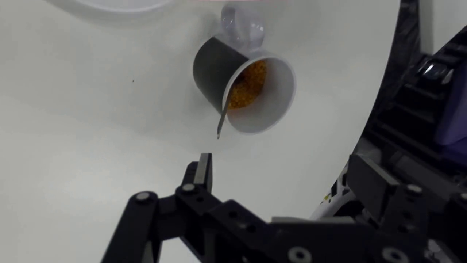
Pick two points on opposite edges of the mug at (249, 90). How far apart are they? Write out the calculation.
True size: about 13.7 cm
Edge pixels: (221, 19), (265, 129)
Apparent size = sqrt((265 - 221)^2 + (129 - 19)^2) = 118 px
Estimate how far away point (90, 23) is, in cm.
24.8
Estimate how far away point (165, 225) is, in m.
0.109
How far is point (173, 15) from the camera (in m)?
0.277
